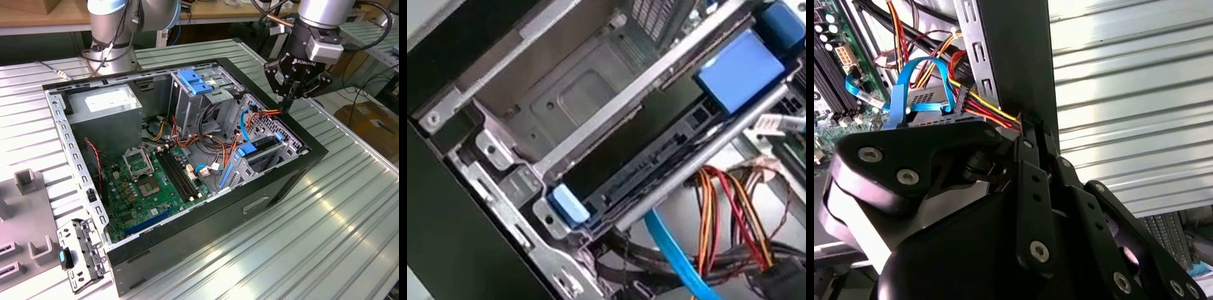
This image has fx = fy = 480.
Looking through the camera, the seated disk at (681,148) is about 0.196 metres away.
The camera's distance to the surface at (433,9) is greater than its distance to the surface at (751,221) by 0.084 metres.
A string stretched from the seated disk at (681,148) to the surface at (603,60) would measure 0.167 metres.
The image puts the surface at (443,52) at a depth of 0.171 metres.
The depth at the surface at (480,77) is 0.177 metres.
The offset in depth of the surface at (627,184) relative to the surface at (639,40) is -0.151 metres.
